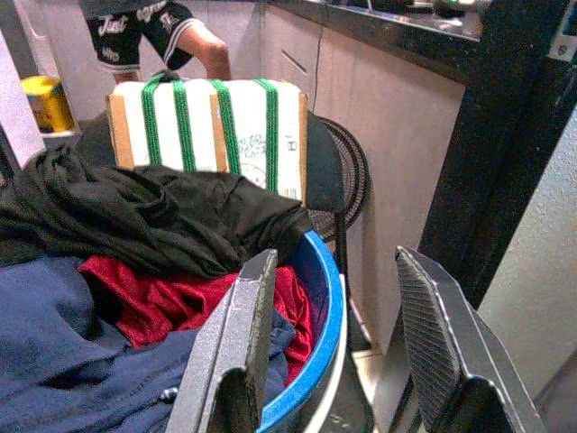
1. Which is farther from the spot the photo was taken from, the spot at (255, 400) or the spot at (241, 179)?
The spot at (241, 179) lies farther out.
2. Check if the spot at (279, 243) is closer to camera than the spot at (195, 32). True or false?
True.
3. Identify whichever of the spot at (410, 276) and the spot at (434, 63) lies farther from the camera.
Looks like the spot at (434, 63).
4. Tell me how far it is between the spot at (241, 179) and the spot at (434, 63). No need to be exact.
Around 38 cm, point to point.
